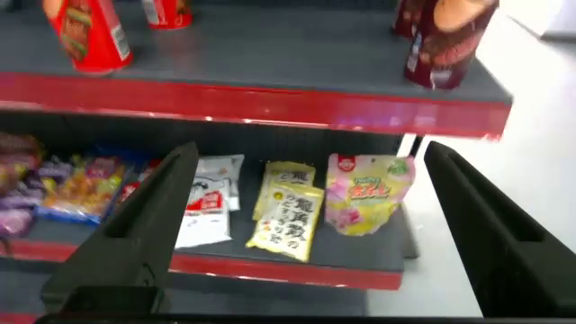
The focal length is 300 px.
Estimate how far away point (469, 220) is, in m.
0.096
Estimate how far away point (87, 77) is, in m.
0.334
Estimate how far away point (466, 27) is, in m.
0.280
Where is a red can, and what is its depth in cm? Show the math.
Location: (85, 22)
Opposite edges: (61, 42), (117, 19)
Size in pixels = √((117 - 61)² + (42 - 19)²) = 61 px
Physical size ≈ 6.1 cm
Distance = focal length · physical size / size in pixels = 300 · 6.1 / 61 = 30.0 cm
